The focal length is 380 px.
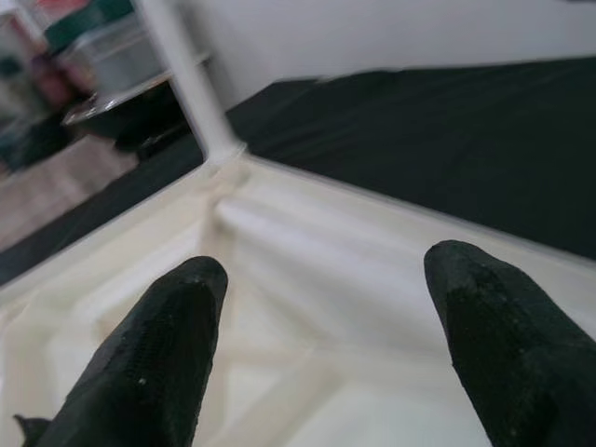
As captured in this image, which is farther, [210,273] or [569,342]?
[210,273]

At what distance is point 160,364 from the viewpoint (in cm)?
6.3

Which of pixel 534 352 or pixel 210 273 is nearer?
pixel 534 352

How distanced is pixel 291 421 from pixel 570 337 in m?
0.169

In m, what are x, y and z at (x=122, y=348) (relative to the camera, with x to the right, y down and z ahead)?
(-0.030, 0.021, 0.063)

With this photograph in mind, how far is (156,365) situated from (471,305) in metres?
0.059

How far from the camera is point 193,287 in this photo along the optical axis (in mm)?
82

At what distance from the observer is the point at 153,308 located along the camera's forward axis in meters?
0.072

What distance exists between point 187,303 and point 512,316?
2.41 inches

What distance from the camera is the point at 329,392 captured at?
0.664 feet

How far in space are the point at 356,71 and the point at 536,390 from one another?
2.831 feet

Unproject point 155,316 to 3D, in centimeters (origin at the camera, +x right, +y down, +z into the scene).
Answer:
(-2.7, 1.7, 7.0)

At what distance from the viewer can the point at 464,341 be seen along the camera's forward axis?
7.8cm

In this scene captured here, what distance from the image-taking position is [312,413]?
19.8 cm

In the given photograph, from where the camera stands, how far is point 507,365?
6.5 centimetres

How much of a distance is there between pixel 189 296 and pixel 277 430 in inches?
5.85

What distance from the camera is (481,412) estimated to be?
73 mm

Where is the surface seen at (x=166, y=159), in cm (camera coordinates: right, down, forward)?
(-27.4, -12.8, 76.9)

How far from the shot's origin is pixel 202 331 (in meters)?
0.081
